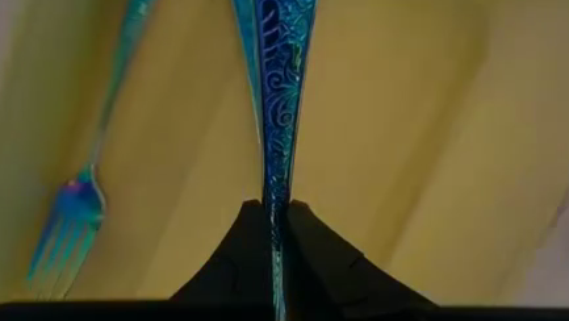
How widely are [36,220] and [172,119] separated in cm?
8.1

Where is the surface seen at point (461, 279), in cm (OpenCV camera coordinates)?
(9.1, 6.1, 23.0)

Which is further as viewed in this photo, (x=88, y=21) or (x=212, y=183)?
(x=212, y=183)

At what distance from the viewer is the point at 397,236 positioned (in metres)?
0.219

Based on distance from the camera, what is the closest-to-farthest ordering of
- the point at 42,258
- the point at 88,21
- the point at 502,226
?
1. the point at 88,21
2. the point at 42,258
3. the point at 502,226

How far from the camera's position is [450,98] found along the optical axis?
207 millimetres

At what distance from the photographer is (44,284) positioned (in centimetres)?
19.7

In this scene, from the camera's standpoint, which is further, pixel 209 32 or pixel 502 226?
pixel 502 226

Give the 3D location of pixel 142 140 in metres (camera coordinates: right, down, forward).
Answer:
(-0.066, -0.009, 0.191)

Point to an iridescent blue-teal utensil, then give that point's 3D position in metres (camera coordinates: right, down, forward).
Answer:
[280, 30], at (-0.001, -0.026, 0.087)

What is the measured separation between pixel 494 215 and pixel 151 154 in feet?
0.566

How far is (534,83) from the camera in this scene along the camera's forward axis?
0.212 metres

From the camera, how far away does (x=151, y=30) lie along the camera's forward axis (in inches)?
7.14

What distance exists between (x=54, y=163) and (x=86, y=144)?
1.6 centimetres

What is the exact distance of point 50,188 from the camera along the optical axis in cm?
18.6

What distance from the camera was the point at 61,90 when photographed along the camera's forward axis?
0.177 meters

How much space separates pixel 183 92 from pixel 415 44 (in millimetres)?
109

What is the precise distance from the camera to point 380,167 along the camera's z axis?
210mm
